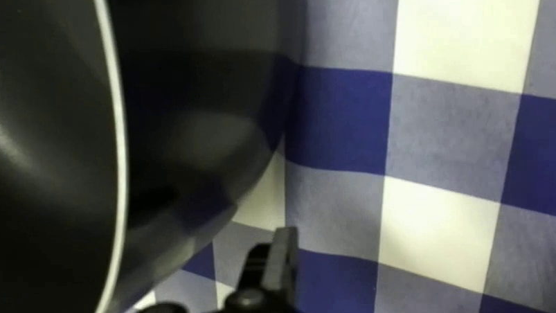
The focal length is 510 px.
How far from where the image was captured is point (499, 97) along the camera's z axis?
0.156m

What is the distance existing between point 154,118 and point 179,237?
4.5 centimetres

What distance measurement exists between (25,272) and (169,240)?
136mm

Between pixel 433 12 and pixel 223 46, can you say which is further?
pixel 433 12

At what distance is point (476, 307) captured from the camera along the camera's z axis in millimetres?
188

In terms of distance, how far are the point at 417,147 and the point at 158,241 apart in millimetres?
95

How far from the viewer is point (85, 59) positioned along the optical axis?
0.253 metres

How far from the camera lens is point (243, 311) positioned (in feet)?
0.365

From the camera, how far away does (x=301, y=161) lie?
0.205 m

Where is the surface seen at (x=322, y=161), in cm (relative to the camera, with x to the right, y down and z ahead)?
(1.8, 0.2, 20.0)

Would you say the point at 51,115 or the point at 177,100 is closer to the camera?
the point at 177,100

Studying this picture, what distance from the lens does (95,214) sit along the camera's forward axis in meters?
0.267

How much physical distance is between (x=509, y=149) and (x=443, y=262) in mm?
53

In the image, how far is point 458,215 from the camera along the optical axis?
0.178m

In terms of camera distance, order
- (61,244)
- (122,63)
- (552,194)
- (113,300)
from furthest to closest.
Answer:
(61,244) > (552,194) > (113,300) > (122,63)

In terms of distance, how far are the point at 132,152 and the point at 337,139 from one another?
101 mm

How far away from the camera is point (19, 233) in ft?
0.871

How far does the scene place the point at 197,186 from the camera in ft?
0.445

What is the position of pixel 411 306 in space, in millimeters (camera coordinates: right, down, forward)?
(55, 62, 203)

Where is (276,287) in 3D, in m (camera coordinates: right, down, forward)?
(0.000, 0.032, 0.122)

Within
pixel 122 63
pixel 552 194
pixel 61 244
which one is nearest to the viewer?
pixel 122 63

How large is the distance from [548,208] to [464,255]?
3.6 centimetres

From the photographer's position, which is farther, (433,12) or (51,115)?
(51,115)
